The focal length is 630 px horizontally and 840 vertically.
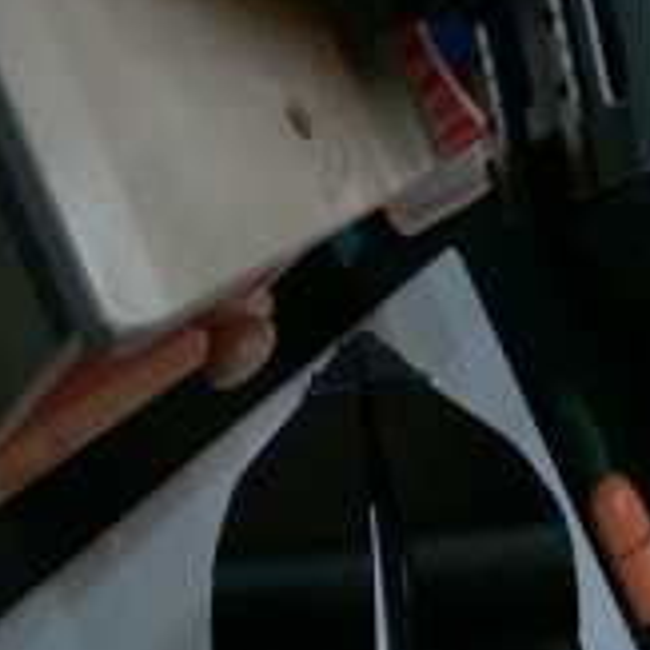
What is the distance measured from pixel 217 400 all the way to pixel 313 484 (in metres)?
0.13

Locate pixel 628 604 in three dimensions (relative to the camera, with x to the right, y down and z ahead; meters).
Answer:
(0.165, 0.113, 0.339)

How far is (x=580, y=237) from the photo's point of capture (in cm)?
45.0

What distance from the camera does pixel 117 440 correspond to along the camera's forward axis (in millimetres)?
184

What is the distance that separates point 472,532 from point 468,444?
0.064 feet

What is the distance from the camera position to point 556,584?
0.237 feet

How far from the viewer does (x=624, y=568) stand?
333 millimetres

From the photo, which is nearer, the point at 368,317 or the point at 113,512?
the point at 113,512

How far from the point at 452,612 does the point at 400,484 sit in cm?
1.7

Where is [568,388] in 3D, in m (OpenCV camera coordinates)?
(0.144, 0.028, 0.366)

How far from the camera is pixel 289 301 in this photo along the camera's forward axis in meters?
0.25

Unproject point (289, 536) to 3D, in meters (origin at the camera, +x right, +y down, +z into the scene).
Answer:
(-0.004, 0.019, 0.077)

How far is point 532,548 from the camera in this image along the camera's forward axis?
7.3 cm

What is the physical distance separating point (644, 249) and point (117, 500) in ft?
1.30

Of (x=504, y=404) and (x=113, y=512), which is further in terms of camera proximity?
(x=504, y=404)

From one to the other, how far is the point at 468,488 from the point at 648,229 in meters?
0.42

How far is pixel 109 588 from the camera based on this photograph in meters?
0.17

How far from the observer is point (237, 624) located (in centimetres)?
7.2

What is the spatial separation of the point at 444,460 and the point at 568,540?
0.068 ft

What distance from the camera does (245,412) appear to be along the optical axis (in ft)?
0.71
